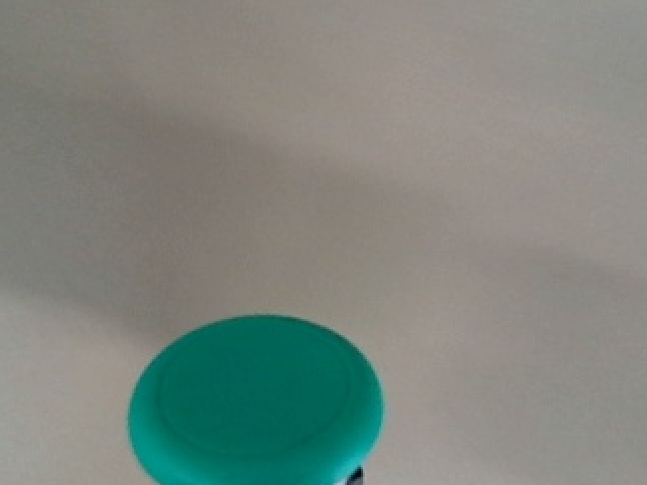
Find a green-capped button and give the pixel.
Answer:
(x=255, y=441)
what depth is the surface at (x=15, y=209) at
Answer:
222 mm.
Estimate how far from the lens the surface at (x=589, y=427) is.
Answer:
241 mm.
